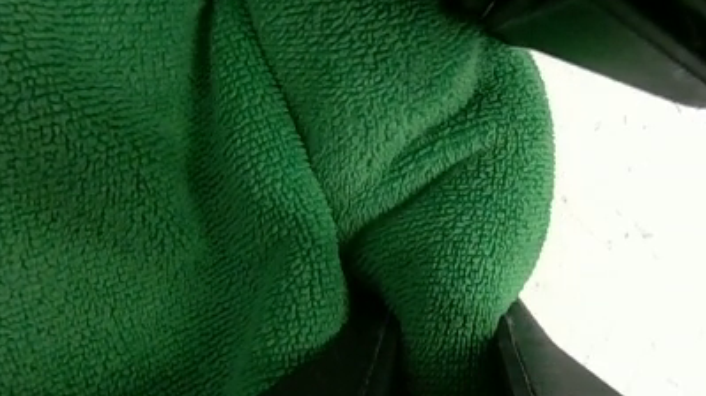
If this photo were placed immediately to the left of another photo, would the green towel at (181, 101) be closer to the join than to this photo's outer edge?

no

Of the two upright gridlines in a rule-of-thirds overlay, which one, right or left, is more distant from the green towel at (181, 101)?

right

